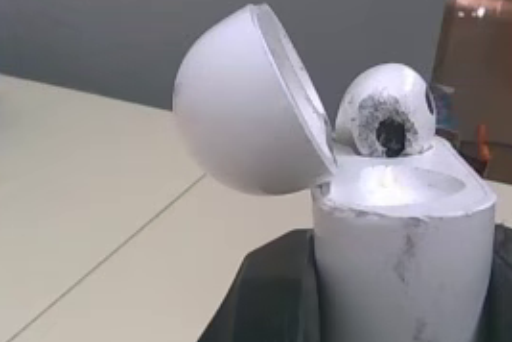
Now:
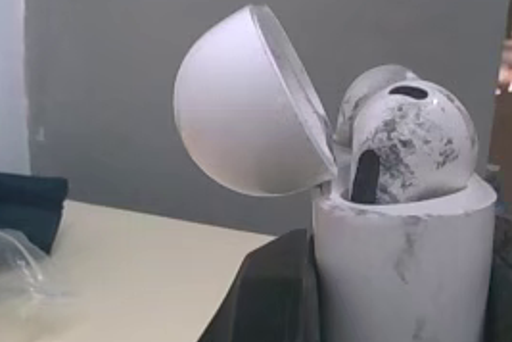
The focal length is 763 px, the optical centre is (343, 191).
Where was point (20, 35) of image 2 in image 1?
out of view
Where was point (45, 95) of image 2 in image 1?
out of view
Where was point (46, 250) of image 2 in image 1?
out of view
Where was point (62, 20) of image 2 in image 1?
out of view
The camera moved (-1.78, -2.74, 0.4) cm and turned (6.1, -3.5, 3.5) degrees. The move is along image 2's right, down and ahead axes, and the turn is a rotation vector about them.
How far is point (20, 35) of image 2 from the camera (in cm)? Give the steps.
Same point in image 1: out of view, so can't triangulate
Depth by eye ≈ 83.1 cm
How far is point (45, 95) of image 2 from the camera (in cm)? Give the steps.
Same point in image 1: out of view, so can't triangulate
Depth by eye ≈ 86.6 cm
